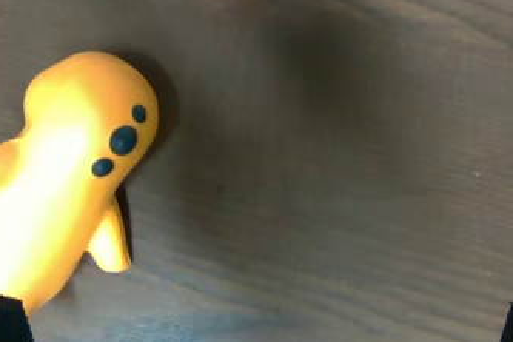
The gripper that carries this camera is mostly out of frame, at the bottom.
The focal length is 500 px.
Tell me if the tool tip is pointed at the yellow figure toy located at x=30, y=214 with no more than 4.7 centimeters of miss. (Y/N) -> N
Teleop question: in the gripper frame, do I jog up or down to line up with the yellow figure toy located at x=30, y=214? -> Move down.
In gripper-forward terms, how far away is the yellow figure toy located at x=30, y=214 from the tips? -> Still 4.2 inches.
